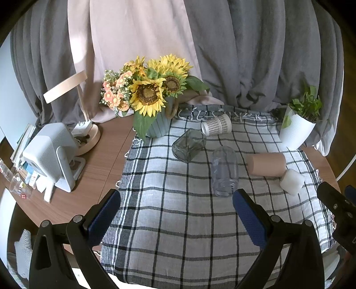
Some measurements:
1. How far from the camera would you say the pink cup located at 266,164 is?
316 millimetres
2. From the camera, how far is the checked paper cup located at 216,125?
446 millimetres
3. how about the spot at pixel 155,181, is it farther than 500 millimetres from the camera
No
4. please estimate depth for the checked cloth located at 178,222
284 millimetres
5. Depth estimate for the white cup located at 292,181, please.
270 millimetres
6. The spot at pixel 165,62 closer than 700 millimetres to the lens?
Yes
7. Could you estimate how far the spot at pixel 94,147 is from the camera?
480 millimetres
